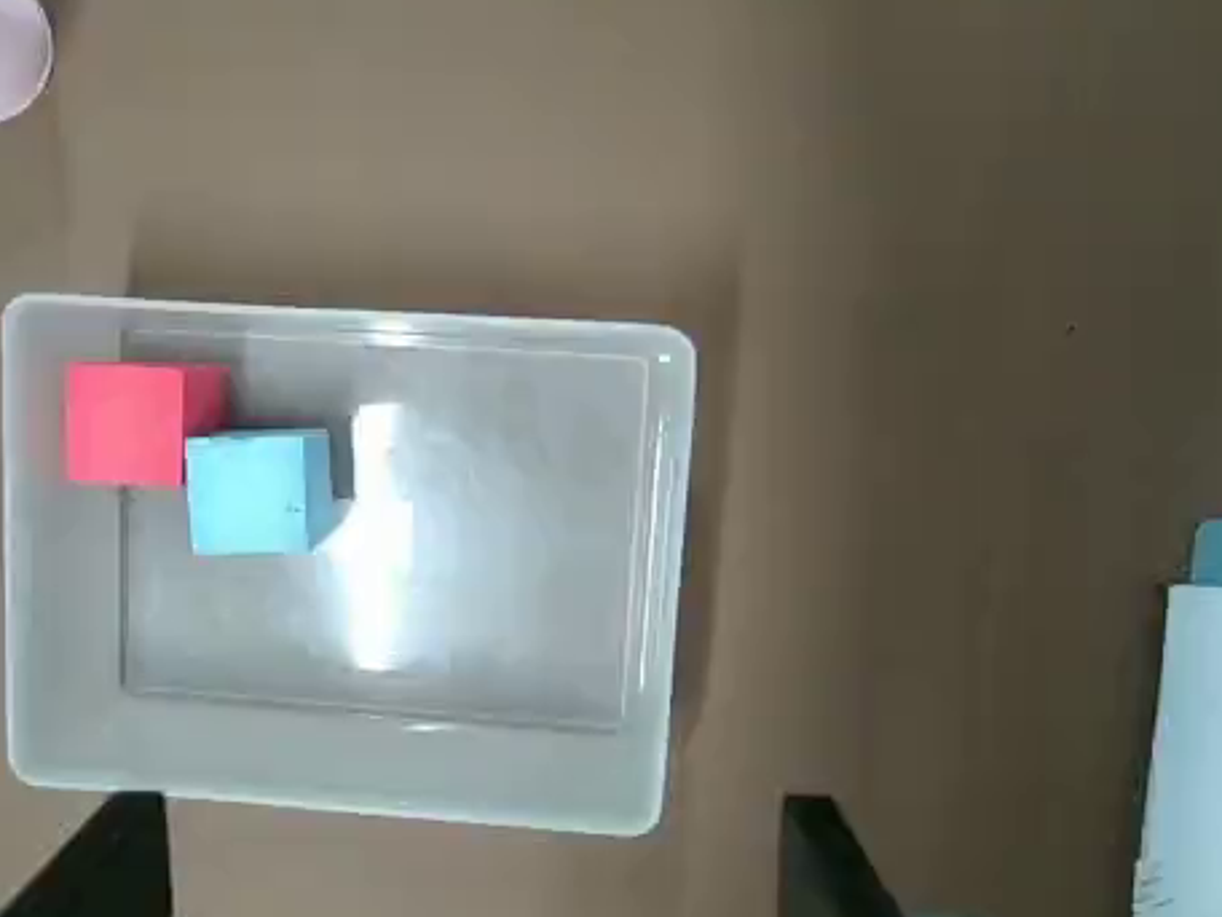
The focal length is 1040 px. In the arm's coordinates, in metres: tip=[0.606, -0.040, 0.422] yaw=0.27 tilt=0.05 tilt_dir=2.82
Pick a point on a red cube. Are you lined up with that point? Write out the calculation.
Red cube: pixel (132, 424)
Spot straight below the gripper: (563, 488)
Offset right in the picture ≈ -0.215 m
Offset up in the picture ≈ 0.039 m
Picture right, in the arm's axes = (cos(yaw), sin(yaw)) = (cos(0.27), sin(0.27)) = (0.964, 0.267)
Picture up, in the arm's axes = (-sin(yaw), cos(yaw)) = (-0.267, 0.964)
Move = offset right × picture right + offset up × picture up = -0.215 × (0.964, 0.267) + 0.039 × (-0.267, 0.964) = (-0.218, -0.020) m
Target = tip + move = (0.606, -0.040) + (-0.218, -0.020) = (0.388, -0.060) m
Length of the move = √((-0.218)² + (-0.020)²) = 0.219 m
Lined up (within 0.02 m)? 0.219 ≥ 0.02, so no
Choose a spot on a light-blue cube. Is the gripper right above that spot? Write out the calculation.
Light-blue cube: pixel (261, 492)
Spot straight below the gripper: (563, 488)
Offset right in the picture ≈ -0.151 m
Offset up in the picture ≈ 0.005 m
Picture right, in the arm's axes = (cos(yaw), sin(yaw)) = (cos(0.27), sin(0.27)) = (0.964, 0.267)
Picture up, in the arm's axes = (-sin(yaw), cos(yaw)) = (-0.267, 0.964)
Move = offset right × picture right + offset up × picture up = -0.151 × (0.964, 0.267) + 0.005 × (-0.267, 0.964) = (-0.147, -0.035) m
Target = tip + move = (0.606, -0.040) + (-0.147, -0.035) = (0.459, -0.075) m
Length of the move = √((-0.147)² + (-0.035)²) = 0.151 m
Lined up (within 0.02 m)? 0.151 ≥ 0.02, so no
